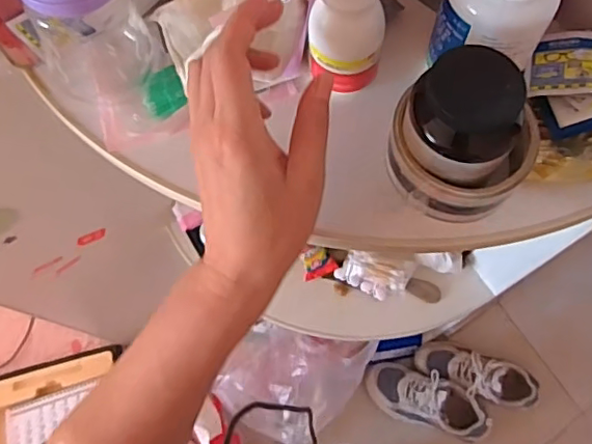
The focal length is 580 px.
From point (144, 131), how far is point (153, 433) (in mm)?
180

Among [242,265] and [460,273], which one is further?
[460,273]

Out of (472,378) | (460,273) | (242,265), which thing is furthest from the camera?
(472,378)

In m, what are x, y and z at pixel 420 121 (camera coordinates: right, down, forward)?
(0.069, -0.056, 0.312)

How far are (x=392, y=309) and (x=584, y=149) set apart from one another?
56.3 centimetres

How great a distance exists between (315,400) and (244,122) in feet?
3.331

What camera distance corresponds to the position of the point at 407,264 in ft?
2.921

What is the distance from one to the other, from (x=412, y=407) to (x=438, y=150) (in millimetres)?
1124

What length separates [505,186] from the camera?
1.083ft

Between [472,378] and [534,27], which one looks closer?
[534,27]

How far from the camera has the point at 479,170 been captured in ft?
1.057

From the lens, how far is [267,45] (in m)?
0.362

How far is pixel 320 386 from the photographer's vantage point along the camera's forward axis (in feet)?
3.957

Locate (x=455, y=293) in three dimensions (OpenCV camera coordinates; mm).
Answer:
(244, 100, 907)

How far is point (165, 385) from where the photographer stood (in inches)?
11.89

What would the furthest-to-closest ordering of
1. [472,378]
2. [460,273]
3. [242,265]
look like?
[472,378]
[460,273]
[242,265]

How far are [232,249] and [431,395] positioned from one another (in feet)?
3.638

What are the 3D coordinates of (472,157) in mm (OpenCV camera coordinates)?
(99, -38, 319)

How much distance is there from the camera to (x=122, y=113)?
39.9cm

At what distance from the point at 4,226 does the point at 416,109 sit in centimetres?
53.1

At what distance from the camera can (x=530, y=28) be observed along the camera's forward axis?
1.045 feet

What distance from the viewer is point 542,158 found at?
0.376m

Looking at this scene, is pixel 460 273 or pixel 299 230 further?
pixel 460 273
